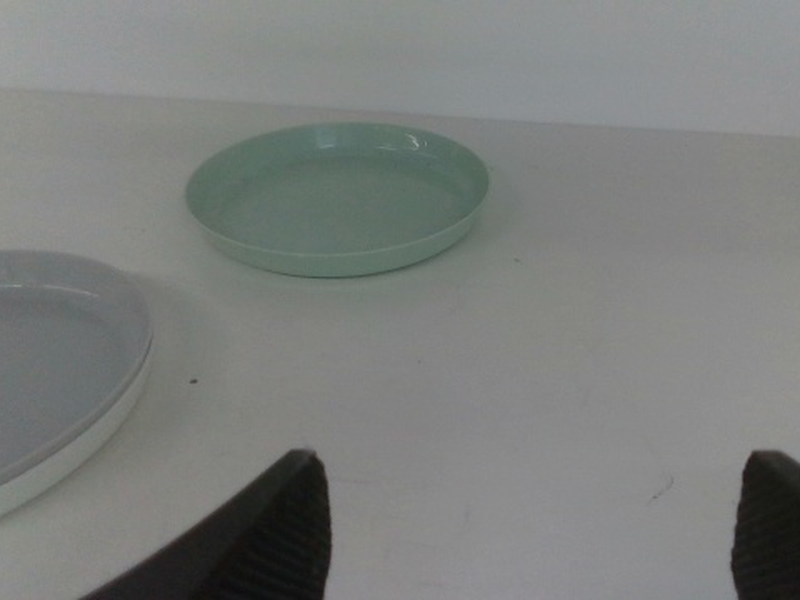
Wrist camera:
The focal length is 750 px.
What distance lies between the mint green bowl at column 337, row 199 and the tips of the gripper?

39.7 cm

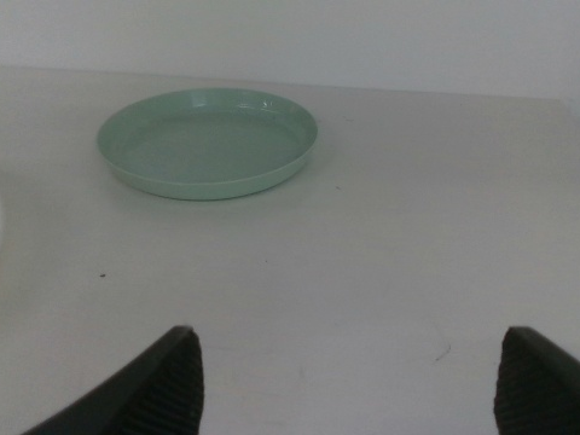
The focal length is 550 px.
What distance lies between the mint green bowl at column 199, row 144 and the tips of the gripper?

39.6 cm

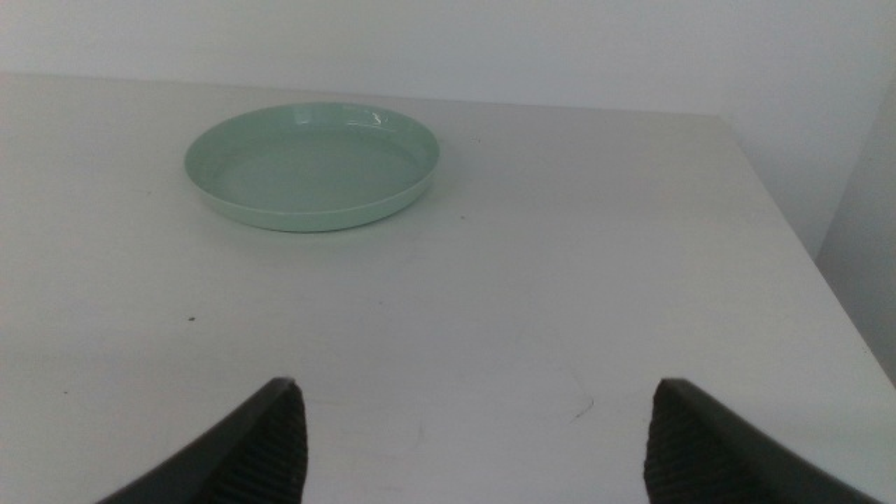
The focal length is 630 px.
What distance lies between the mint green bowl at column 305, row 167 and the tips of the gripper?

39.6 cm

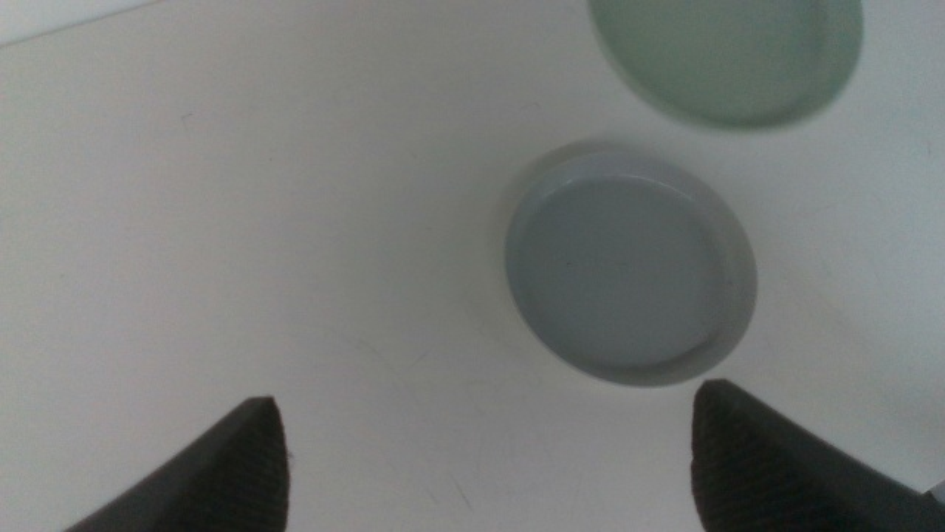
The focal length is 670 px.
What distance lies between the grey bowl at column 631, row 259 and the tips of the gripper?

41.6 cm

